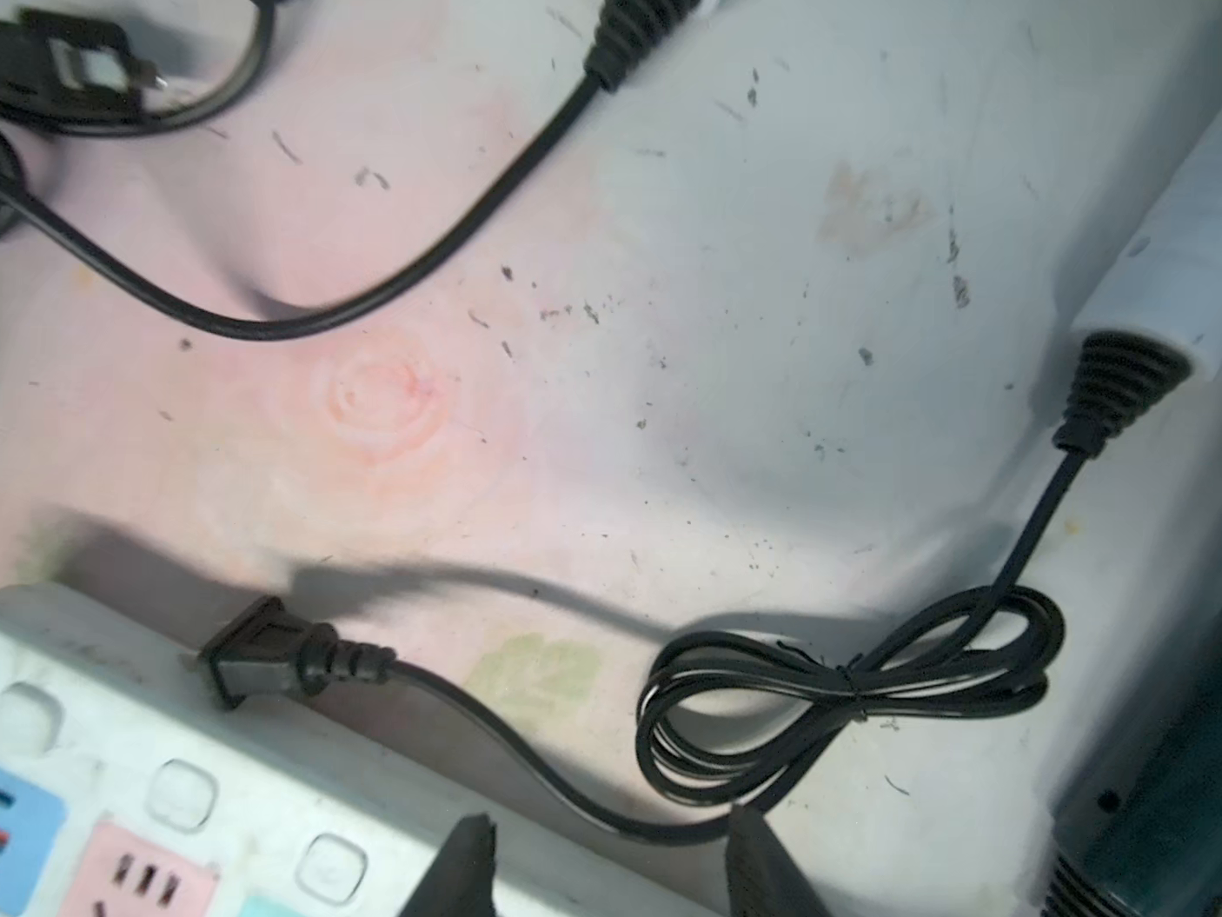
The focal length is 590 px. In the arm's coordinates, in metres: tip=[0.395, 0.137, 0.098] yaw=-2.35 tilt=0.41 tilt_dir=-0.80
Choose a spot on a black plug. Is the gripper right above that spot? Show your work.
Black plug: at (276, 654)
Spot straight below the gripper: (593, 667)
Gap right in the image ≈ -0.081 m
Gap up in the image ≈ 0.011 m
Image right, in the arm's axes = (cos(yaw), sin(yaw)) = (cos(-2.35), sin(-2.35)) = (-0.703, -0.711)
Image up, in the arm's axes = (-sin(yaw), cos(yaw)) = (0.711, -0.703)
Move = gap right · image right + gap up · image up = -0.081 · (-0.703, -0.711) + 0.011 · (0.711, -0.703) = (0.065, 0.050) m
Target = tip + move = (0.395, 0.137) + (0.065, 0.050) = (0.460, 0.187) m
Length of the move = √(0.065² + 0.050²) = 0.082 m
Lined up (within 0.02 m)? 0.082 ≥ 0.02, so no
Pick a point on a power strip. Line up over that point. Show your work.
Power strip: at (183, 853)
Spot straight below the gripper: (593, 667)
Gap right in the image ≈ -0.105 m
Gap up in the image ≈ -0.036 m
Image right, in the arm's axes = (cos(yaw), sin(yaw)) = (cos(-2.35), sin(-2.35)) = (-0.703, -0.711)
Image up, in the arm's axes = (-sin(yaw), cos(yaw)) = (0.711, -0.703)
Move = gap right · image right + gap up · image up = -0.105 · (-0.703, -0.711) + (-0.036) · (0.711, -0.703) = (0.048, 0.100) m
Target = tip + move = (0.395, 0.137) + (0.048, 0.100) = (0.443, 0.237) m
Length of the move = √(0.048² + 0.100²) = 0.111 m
Lined up to begin with (within 0.02 m)? 0.111 ≥ 0.02, so no
